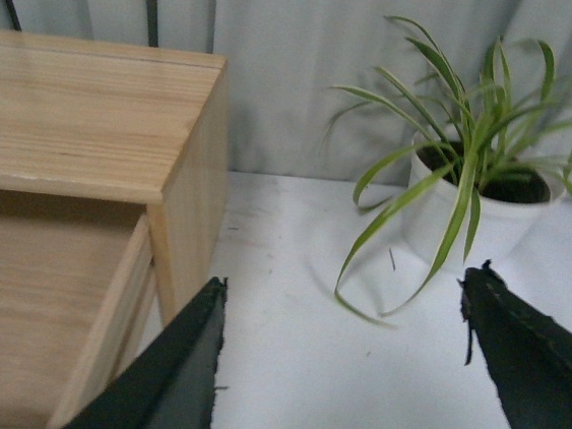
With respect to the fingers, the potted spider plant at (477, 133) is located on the right.
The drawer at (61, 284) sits 0.28 m from the camera.
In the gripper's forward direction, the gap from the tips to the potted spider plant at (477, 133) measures 0.32 m.
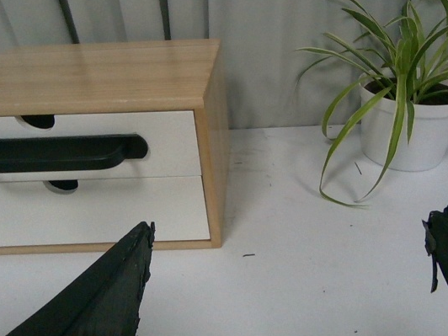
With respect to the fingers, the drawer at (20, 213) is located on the left.
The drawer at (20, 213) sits 0.40 m from the camera.
